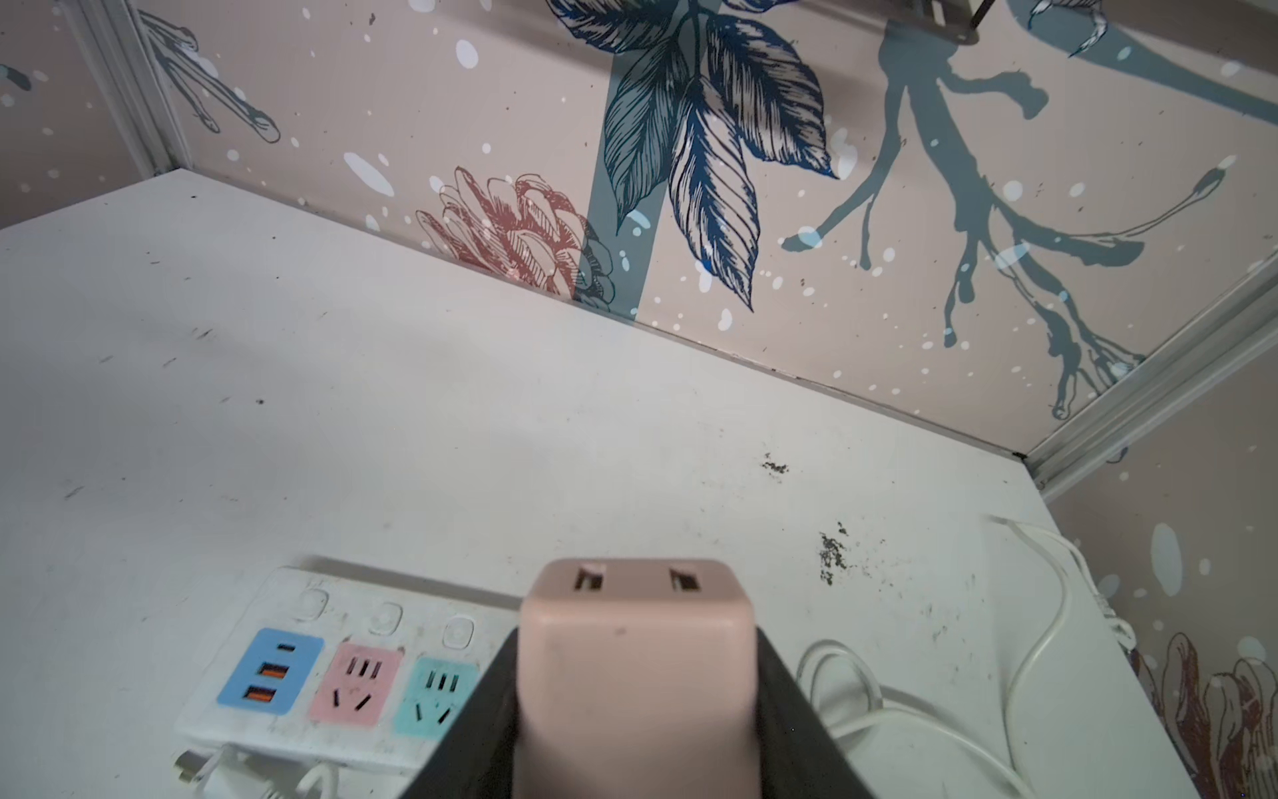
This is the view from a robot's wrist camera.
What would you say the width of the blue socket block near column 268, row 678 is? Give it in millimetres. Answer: approximately 35 millimetres
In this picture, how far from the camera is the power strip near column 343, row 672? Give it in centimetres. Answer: approximately 23.8 centimetres
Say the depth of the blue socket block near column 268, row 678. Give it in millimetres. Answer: approximately 229 millimetres
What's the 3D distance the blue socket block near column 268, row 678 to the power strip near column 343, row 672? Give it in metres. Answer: approximately 0.034 metres
